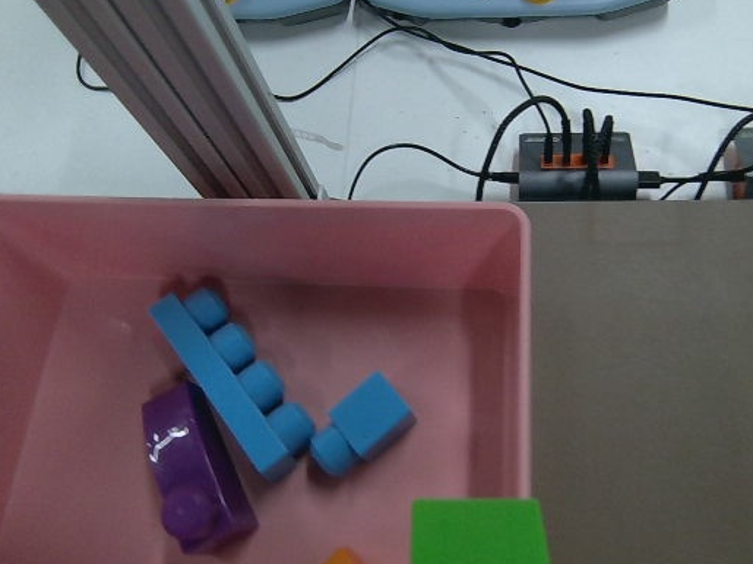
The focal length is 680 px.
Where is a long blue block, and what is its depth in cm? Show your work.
Pixel: (214, 376)
Edges: (161, 301), (283, 475)
Size in pixels = √((283 - 161)² + (475 - 301)²) = 213 px
Actual size ≈ 13.1 cm
Distance = focal length · actual size / size in pixels = 680 · 13.1 / 213 = 41.8 cm
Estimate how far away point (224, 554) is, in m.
0.386
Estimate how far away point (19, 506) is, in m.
0.409
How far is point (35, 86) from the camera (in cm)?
69.1
